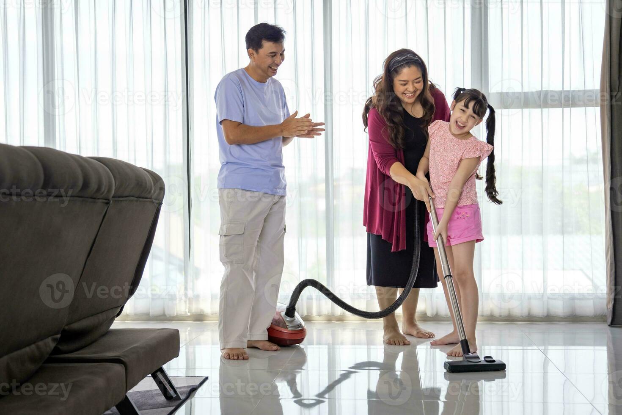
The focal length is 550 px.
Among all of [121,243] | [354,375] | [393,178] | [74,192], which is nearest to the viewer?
[74,192]

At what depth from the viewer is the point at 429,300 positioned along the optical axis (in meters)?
3.45

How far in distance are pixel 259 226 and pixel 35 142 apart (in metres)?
2.10

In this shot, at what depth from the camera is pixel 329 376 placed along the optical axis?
221 centimetres

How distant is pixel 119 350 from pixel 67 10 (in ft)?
10.6

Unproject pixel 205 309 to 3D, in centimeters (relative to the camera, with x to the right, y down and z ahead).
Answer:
(-70, 67, 362)

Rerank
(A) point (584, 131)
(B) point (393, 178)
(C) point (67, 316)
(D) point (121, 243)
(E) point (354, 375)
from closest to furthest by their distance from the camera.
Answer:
(C) point (67, 316)
(D) point (121, 243)
(E) point (354, 375)
(B) point (393, 178)
(A) point (584, 131)

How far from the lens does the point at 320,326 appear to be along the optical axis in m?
3.37

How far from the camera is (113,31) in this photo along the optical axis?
3.68m

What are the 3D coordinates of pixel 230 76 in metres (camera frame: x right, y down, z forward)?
(-0.38, -0.62, 2.58)

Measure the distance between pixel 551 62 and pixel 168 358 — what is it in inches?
119

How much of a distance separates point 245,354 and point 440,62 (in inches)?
85.9

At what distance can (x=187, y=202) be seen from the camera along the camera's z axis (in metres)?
3.65

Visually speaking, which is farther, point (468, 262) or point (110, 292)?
point (468, 262)

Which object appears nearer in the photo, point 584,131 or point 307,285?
point 307,285

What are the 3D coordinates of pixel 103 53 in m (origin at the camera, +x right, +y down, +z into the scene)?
(-1.41, -1.04, 3.72)

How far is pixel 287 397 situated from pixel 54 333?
3.47 ft

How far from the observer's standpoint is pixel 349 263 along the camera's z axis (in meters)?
3.53

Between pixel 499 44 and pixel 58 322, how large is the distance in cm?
322

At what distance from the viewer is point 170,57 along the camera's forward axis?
364 cm

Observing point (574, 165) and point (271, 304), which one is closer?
point (271, 304)

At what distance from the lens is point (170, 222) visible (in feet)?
12.0

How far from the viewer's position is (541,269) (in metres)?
3.42
